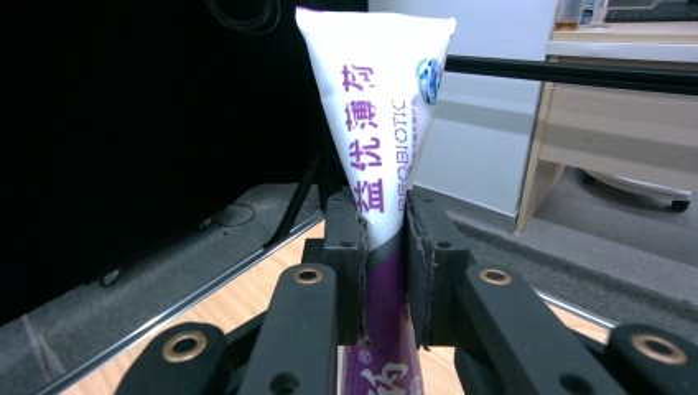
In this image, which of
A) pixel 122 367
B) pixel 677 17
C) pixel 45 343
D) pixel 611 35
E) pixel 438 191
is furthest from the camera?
pixel 438 191

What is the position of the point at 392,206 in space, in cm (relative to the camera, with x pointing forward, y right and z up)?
(9.1, 1.1, -0.2)

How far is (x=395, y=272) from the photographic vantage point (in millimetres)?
94

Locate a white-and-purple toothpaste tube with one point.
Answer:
(381, 124)

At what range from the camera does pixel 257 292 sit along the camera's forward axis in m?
0.43

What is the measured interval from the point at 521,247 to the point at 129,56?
1.52 meters

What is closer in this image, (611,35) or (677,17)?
(611,35)

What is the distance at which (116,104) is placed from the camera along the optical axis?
45.82 inches

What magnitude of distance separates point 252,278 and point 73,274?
1193mm

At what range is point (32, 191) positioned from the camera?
1081mm

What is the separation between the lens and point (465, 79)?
51.04 inches

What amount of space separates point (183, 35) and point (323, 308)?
143.8 centimetres

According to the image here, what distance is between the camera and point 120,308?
1281 millimetres

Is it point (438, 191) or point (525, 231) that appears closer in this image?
point (525, 231)

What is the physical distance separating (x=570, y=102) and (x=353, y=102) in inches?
50.56

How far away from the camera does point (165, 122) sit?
1.31 m

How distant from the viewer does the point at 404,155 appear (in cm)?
8.9

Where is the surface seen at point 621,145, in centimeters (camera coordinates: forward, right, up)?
(108.8, 84.1, 16.2)
